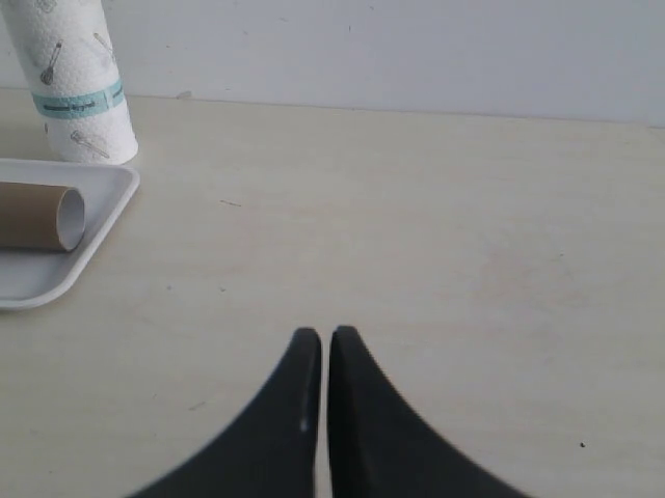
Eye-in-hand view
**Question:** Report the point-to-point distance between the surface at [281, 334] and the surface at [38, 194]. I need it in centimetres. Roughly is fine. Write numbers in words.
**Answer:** Twenty-two centimetres.

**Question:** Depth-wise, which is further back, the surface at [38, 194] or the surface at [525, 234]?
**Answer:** The surface at [525, 234].

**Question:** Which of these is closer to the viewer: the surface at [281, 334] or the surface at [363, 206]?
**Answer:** The surface at [281, 334].

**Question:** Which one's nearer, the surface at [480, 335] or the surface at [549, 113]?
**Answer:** The surface at [480, 335].

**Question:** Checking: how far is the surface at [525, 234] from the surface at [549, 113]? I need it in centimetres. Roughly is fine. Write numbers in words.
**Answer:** Twenty-eight centimetres.

